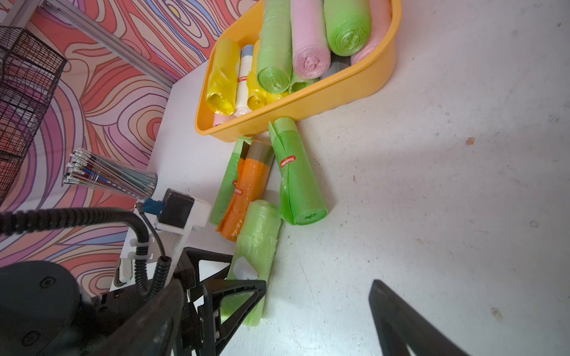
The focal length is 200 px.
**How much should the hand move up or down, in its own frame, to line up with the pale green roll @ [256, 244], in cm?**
down by 10.0

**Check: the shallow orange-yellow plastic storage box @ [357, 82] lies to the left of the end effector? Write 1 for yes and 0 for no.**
0

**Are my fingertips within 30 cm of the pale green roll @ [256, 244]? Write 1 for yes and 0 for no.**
1

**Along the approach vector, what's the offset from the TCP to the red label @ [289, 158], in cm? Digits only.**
18.9

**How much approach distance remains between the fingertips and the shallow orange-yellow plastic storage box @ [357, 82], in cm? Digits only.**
19.0

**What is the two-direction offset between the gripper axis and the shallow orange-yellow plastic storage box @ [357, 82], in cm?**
right by 9.3 and up by 7.7

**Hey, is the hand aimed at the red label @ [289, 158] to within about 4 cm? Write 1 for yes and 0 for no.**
1

